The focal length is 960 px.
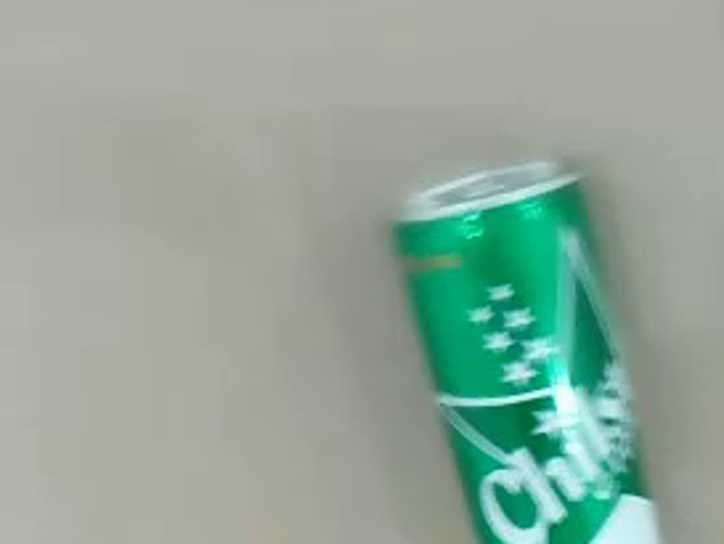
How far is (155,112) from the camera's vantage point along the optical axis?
0.291 m

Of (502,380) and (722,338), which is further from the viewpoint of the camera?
(722,338)

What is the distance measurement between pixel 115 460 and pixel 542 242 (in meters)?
0.178

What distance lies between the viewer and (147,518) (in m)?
0.330

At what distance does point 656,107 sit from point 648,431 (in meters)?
0.098

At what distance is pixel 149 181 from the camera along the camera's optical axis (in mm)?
297

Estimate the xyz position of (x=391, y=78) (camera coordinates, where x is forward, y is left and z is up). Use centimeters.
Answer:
(27.2, -0.7, 5.6)

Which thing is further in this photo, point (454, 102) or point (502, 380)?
point (454, 102)

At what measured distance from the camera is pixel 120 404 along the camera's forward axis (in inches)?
12.59

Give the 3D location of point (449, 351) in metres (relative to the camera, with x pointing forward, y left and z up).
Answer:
(0.242, -0.022, -0.020)

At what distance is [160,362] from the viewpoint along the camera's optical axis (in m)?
0.312

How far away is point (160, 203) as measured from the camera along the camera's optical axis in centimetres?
29.8

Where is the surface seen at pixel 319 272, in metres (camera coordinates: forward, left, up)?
(0.291, 0.013, 0.000)

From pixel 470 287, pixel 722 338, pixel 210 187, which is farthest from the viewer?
pixel 210 187

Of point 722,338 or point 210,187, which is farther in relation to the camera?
point 210,187

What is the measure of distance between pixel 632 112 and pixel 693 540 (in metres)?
0.137

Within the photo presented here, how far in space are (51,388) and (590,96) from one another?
20.4 centimetres

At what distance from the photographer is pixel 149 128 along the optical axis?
293 mm

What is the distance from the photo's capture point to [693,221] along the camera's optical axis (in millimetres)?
260

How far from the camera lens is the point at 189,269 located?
0.301m

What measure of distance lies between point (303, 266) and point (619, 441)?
10.9 cm

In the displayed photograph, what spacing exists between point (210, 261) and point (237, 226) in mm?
15

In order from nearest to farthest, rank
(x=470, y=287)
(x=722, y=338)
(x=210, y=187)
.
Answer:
(x=470, y=287) → (x=722, y=338) → (x=210, y=187)
